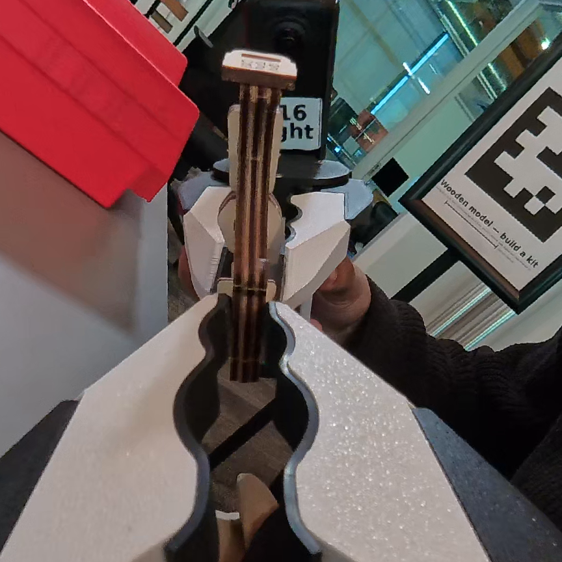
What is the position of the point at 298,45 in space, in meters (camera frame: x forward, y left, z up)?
(0.277, -0.007, 0.112)

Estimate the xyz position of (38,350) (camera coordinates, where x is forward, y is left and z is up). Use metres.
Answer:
(0.231, 0.111, -0.033)

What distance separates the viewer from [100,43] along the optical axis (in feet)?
1.121

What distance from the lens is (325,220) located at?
225 millimetres

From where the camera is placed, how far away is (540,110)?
789 mm

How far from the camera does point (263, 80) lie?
0.125m

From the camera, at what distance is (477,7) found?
4.873 metres

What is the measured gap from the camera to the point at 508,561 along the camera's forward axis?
0.214 feet

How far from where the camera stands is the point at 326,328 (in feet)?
1.180

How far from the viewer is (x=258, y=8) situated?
0.876 ft

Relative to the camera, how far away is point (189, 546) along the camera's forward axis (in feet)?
0.215
